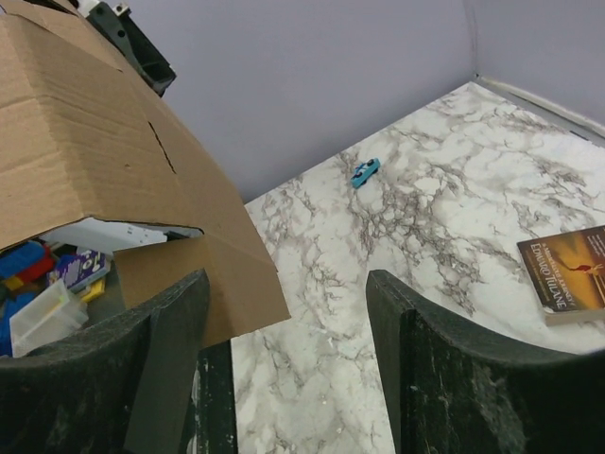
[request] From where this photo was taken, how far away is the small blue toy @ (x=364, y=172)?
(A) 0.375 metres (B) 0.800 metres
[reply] (B)
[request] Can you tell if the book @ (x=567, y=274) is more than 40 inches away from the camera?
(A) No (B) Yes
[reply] (A)
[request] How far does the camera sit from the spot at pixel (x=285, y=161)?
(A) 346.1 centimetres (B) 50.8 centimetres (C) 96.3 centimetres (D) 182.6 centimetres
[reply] (C)
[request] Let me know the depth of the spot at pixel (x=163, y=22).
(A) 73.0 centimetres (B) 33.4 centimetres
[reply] (A)
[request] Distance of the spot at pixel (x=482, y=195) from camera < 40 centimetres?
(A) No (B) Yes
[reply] (A)
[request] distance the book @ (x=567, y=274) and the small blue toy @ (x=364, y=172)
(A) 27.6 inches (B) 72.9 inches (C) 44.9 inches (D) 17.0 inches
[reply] (D)
